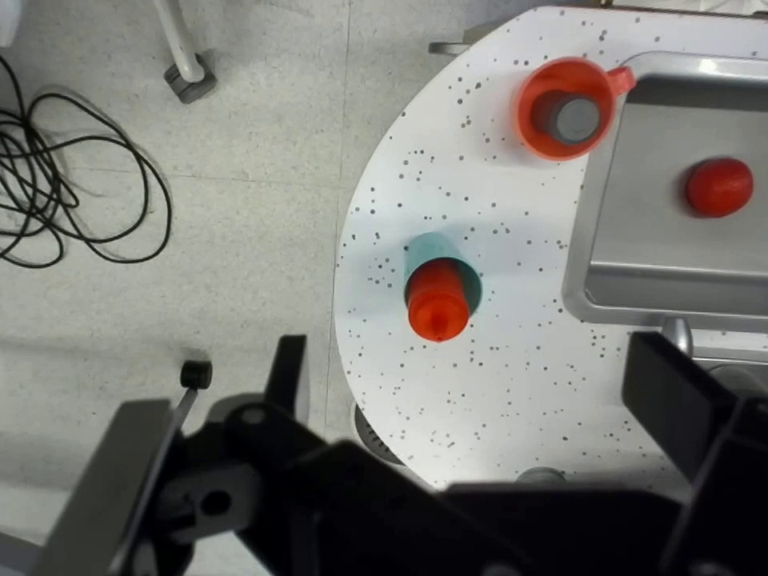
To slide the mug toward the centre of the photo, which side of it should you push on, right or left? Right
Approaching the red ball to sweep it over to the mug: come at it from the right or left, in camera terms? Right
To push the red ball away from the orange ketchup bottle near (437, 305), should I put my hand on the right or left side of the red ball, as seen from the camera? Left
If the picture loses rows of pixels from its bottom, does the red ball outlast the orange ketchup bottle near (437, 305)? Yes
